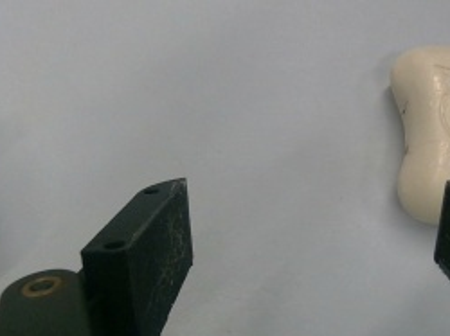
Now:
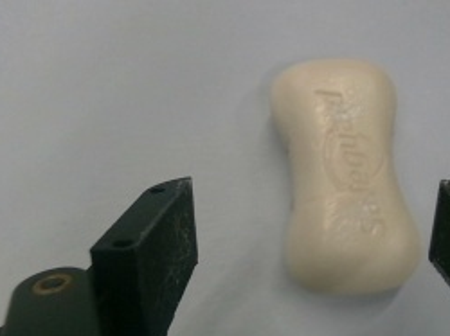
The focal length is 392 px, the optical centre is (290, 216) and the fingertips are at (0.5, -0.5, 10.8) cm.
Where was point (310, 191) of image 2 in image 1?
[427, 136]
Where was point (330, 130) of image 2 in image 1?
[445, 93]
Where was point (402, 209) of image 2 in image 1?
out of view
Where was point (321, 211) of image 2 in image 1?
[436, 150]
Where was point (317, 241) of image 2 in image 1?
[433, 171]
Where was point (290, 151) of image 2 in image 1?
[407, 110]
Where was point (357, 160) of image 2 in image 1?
out of view
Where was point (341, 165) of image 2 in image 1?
out of view
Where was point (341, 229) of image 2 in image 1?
out of view
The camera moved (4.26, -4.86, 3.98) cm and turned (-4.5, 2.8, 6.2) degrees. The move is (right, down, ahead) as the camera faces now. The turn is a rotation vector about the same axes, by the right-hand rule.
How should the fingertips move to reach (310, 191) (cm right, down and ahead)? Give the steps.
Same point in image 1: (427, 136)
Lens distortion: small
Without the rotation = (427, 136) rotated by (4.5, -2.8, -6.2) degrees = (397, 91)
Parallax in y = 91 - 191 = -100 px
Pixels from centre = 91 - 216 = -125 px
Depth = (focal length * move down - pixels from centre * move ahead) / parallax = (392 * (-4.86) - (-125) * 3.98) / (-100) = (-1905.12 - (-497.5)) / (-100) = -1407.62 / (-100) = 14.1 cm
Right of the camera = (x - centre x) * depth / focal length = (310 - 290) * 14.1 / 392 = 0.7 cm
Down from the camera = (y - centre y) * depth / focal length = (191 - 216) * 14.1 / 392 = -0.9 cm
From the fingertips = (right, down, depth) - fingertips = (0.7, -0.9, 14.1) - (0.5, -0.5, 10.8) = (0.2, -0.4, 3.3) cm
Between the fingers? no
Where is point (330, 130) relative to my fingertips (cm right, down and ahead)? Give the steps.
Same point in image 1: (445, 93)
Lens distortion: small
Without the rotation = (445, 93) rotated by (4.5, -2.8, -6.2) degrees = (412, 45)
Parallax in y = 45 - 130 = -85 px
Pixels from centre = 45 - 216 = -171 px
Depth = (focal length * move down - pixels from centre * move ahead) / parallax = (392 * (-4.86) - (-171) * 3.98) / (-85) = (-1905.12 - (-680.58)) / (-85) = -1224.54 / (-85) = 14.4 cm
Right of the camera = (x - centre x) * depth / focal length = (330 - 290) * 14.4 / 392 = 1.5 cm
Down from the camera = (y - centre y) * depth / focal length = (130 - 216) * 14.4 / 392 = -3.2 cm
From the fingertips = (right, down, depth) - fingertips = (1.5, -3.2, 14.4) - (0.5, -0.5, 10.8) = (1.0, -2.7, 3.6) cm
Between the fingers? no
